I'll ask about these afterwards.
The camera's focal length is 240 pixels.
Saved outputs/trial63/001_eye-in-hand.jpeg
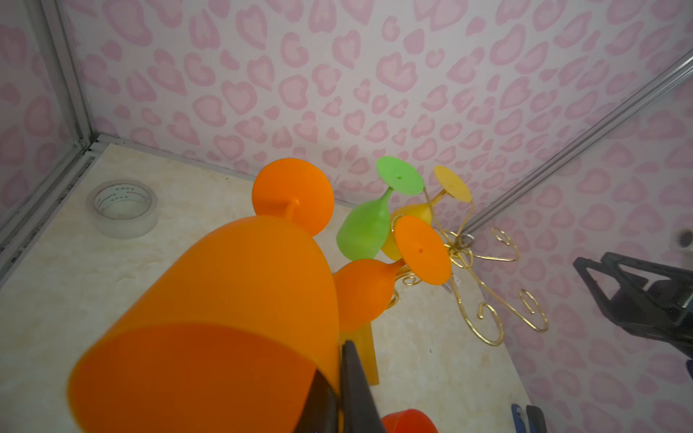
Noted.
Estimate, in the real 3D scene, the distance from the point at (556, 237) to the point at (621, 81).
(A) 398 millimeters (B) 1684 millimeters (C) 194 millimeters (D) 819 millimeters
A
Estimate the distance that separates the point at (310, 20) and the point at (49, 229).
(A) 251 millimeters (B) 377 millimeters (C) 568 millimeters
C
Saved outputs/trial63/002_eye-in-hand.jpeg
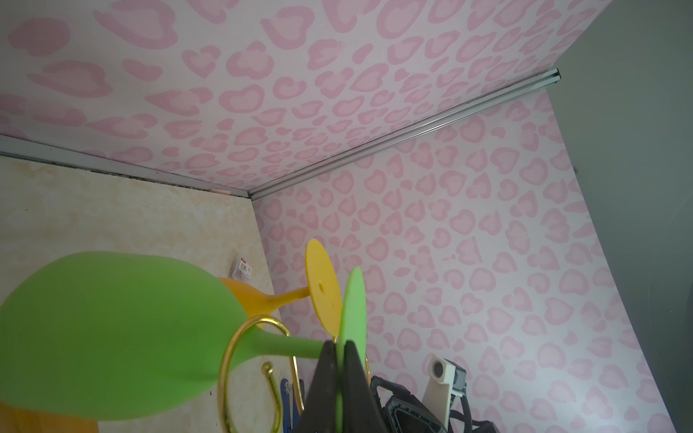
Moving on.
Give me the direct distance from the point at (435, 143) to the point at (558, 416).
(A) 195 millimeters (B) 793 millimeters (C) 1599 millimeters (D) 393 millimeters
B
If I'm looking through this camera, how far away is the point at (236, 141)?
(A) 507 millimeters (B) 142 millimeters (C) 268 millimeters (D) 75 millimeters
A
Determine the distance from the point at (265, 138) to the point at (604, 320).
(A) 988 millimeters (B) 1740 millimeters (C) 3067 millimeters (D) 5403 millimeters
A
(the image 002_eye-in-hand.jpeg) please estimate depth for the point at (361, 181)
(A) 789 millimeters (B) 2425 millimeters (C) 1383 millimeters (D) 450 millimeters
A
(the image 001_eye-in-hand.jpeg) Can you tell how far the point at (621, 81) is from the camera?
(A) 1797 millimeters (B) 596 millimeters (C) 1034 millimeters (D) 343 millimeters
B
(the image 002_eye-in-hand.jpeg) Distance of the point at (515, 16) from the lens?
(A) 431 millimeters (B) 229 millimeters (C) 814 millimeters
A
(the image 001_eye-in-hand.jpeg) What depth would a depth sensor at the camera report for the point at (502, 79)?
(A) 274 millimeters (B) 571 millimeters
B
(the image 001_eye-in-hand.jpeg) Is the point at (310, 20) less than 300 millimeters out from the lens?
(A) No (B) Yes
A
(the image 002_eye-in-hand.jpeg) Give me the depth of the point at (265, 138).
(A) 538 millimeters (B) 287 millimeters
A
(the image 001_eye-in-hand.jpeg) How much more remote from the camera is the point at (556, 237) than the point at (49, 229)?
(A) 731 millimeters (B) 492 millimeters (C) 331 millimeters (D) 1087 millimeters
C
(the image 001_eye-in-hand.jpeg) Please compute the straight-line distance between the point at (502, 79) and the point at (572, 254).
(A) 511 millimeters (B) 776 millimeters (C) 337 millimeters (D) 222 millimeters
A
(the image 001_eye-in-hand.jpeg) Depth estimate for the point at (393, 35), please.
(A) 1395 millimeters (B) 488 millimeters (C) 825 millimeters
B
